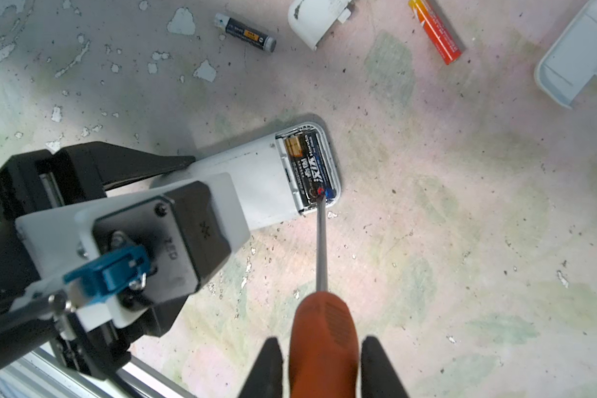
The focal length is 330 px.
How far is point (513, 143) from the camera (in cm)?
20.4
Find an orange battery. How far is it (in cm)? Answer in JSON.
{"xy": [434, 27], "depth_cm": 19.4}
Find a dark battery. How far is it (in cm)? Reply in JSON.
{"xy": [247, 34], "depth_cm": 21.4}
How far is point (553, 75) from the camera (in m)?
0.193
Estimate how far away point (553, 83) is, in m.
0.194
